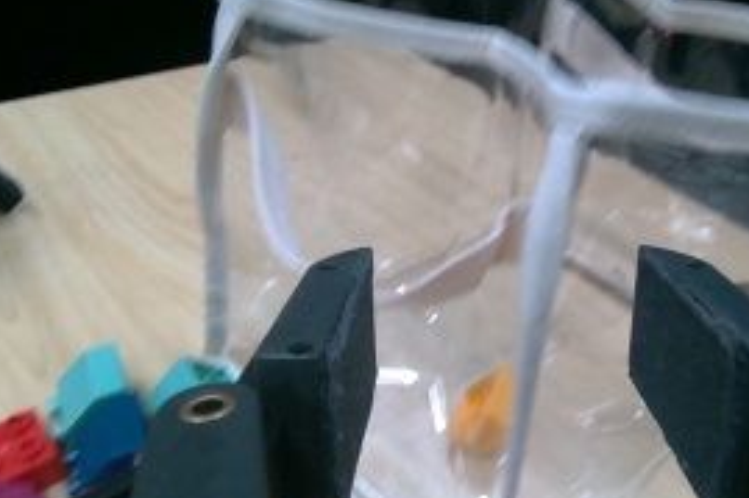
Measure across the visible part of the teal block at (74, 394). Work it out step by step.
Real size ≈ 4.0 cm
Opposite edges: (51, 412), (118, 363)
Apparent size = sqrt((118 - 51)^2 + (412 - 363)^2) = 83 px
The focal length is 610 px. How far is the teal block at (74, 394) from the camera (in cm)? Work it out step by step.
Distance = focal length * real size / apparent size = 610 * 4.0 / 83 = 29.4 cm
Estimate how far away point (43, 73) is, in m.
1.19
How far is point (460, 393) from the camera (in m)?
0.33
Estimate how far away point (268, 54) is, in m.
0.21
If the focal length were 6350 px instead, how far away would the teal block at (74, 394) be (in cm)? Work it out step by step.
Distance = focal length * real size / apparent size = 6350 * 4.0 / 83 = 306.0 cm
